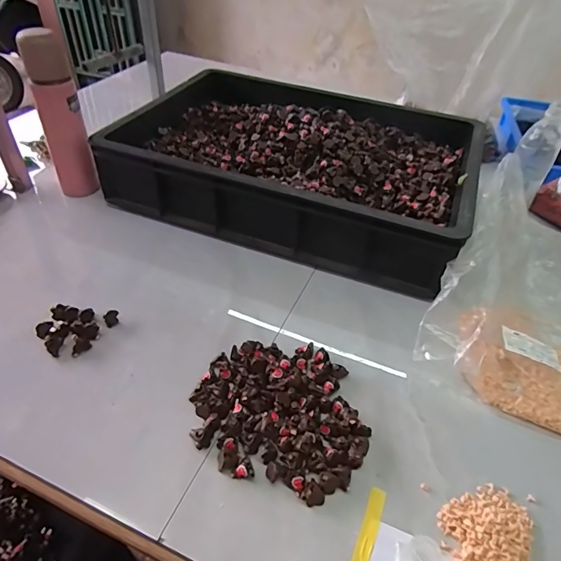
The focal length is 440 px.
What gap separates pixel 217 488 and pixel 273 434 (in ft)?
0.248

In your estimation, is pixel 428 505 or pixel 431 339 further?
pixel 431 339

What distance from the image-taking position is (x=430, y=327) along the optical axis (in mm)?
535

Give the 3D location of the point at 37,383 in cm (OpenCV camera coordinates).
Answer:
(-28.2, 12.0, 50.6)

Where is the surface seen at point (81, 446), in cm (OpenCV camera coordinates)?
(-20.4, 17.0, 44.7)

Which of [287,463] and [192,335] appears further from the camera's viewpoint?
[192,335]

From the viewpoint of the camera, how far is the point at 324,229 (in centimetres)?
63.5

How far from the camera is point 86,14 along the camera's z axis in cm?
217.8

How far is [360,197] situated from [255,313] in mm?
281

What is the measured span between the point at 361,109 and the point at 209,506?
2.499 feet

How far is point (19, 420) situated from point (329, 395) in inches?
13.40

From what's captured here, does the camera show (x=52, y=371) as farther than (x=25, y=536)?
No

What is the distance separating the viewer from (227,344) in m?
0.557

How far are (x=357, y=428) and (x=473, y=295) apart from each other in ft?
0.754

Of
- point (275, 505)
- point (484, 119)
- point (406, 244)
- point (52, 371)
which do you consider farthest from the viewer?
point (484, 119)

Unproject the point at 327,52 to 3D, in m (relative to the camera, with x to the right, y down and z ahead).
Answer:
(0.240, -1.162, 2.219)

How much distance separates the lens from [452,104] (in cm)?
92.4

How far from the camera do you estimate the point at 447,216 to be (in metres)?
0.670

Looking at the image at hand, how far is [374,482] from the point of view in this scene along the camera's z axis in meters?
0.441

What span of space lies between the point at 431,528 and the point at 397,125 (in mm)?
708

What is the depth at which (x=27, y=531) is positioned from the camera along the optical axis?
61.3 cm

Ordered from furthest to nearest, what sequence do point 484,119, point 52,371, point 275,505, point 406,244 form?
1. point 484,119
2. point 406,244
3. point 52,371
4. point 275,505

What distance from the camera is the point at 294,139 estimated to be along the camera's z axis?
0.778 metres
